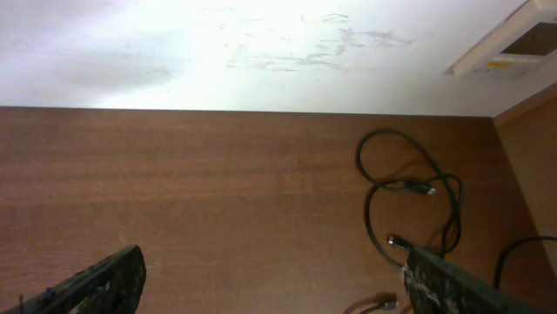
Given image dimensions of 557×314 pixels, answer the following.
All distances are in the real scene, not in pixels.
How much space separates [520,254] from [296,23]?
548 millimetres

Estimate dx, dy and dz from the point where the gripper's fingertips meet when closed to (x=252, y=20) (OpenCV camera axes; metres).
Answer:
(-0.026, -0.185, 0.218)

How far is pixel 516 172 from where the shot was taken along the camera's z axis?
56.2 cm

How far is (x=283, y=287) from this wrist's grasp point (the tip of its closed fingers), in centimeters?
33.9

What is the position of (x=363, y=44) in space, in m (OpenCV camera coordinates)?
(0.113, -0.144, 0.364)

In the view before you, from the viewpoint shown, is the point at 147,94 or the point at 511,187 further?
the point at 511,187

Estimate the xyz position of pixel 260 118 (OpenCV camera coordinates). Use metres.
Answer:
(-0.027, -0.066, 0.494)

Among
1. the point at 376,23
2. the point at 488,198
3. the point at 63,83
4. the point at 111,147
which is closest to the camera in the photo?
the point at 376,23

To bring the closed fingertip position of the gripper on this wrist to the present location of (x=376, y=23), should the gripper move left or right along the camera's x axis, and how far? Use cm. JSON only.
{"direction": "right", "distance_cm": 11.9}

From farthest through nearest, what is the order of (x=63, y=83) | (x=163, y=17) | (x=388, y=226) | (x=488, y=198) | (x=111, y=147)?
(x=488, y=198)
(x=388, y=226)
(x=111, y=147)
(x=63, y=83)
(x=163, y=17)

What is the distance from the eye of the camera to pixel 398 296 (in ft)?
1.39

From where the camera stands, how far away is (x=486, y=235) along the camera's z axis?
0.49m

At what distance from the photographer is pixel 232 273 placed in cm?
39.3

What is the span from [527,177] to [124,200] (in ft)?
2.38

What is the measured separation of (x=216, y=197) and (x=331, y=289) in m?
0.22

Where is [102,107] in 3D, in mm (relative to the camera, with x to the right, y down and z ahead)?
(-275, -77, 443)

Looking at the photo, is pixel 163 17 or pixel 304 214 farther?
pixel 304 214

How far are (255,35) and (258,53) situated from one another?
31 mm

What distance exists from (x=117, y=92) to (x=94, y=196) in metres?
0.15

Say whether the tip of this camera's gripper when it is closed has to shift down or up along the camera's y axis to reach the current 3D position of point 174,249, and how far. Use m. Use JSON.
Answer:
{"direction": "down", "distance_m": 0.094}

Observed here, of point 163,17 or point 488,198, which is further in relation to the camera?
point 488,198

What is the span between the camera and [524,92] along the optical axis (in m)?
0.52

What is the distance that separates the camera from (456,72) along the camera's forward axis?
42.0 centimetres

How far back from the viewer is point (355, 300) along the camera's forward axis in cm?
41.1

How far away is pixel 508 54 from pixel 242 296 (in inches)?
19.24

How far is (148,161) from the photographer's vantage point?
0.43 m

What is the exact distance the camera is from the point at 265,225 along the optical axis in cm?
42.6
